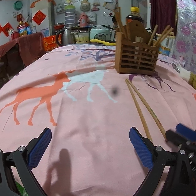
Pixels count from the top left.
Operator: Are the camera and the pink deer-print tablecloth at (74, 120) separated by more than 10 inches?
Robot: No
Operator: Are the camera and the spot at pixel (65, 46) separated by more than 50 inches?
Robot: No
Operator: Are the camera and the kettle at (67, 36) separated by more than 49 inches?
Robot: No
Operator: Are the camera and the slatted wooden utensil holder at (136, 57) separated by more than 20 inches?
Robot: No
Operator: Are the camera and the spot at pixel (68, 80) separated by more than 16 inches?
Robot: No
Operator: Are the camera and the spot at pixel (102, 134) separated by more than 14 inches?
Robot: No
